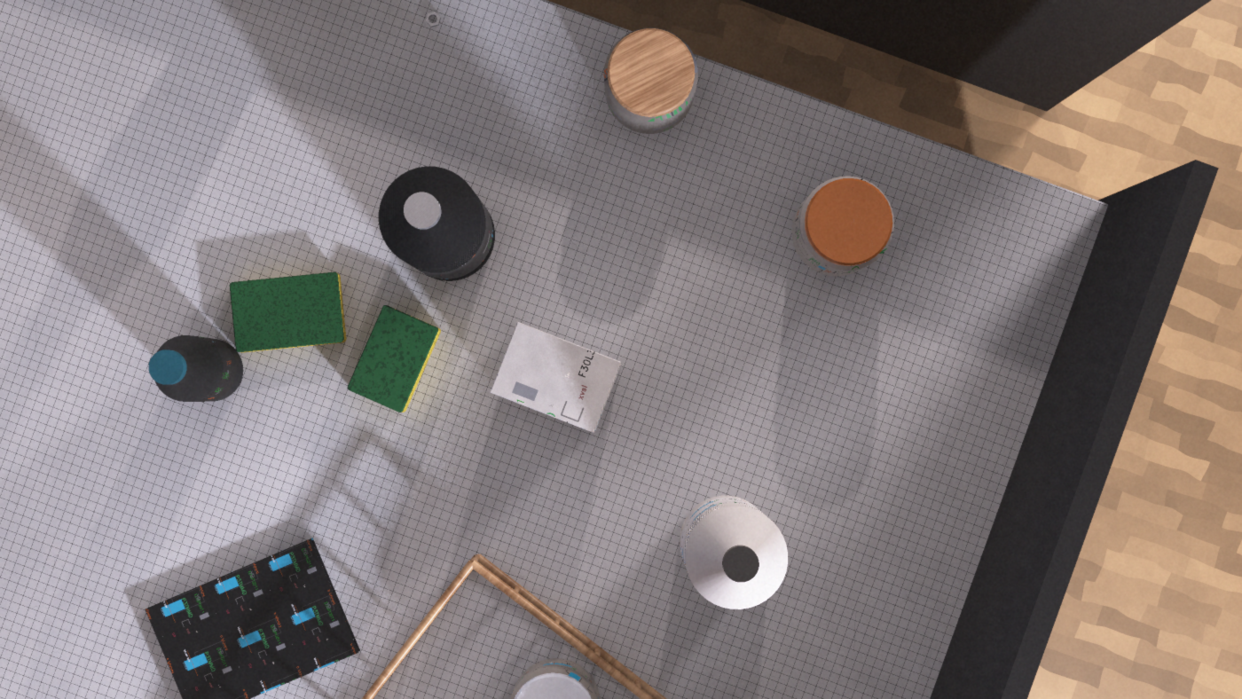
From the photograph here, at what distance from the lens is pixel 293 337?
2271 mm

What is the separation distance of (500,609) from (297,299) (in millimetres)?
353

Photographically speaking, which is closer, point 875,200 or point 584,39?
point 875,200

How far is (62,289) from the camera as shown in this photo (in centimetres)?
229.7

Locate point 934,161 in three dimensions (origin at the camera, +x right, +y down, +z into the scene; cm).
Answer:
(30.0, -18.1, 229.8)

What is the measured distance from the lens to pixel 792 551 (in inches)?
90.21

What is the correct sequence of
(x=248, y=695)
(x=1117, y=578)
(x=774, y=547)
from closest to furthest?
(x=774, y=547) → (x=248, y=695) → (x=1117, y=578)

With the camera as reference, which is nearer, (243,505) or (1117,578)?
(243,505)

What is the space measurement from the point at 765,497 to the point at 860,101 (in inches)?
39.06

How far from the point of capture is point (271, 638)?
2.275 meters

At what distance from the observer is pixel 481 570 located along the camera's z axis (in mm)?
2204

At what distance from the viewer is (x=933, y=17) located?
280.9 cm

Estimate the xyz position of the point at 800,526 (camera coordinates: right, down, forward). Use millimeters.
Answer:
(172, 169, 2292)

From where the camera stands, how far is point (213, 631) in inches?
89.59

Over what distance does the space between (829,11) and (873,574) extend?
956 millimetres

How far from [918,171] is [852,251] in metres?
0.179

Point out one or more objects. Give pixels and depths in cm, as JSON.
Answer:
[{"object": "bottle", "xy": [436, 223], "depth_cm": 200.5}]

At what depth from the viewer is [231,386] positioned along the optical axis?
7.383 feet
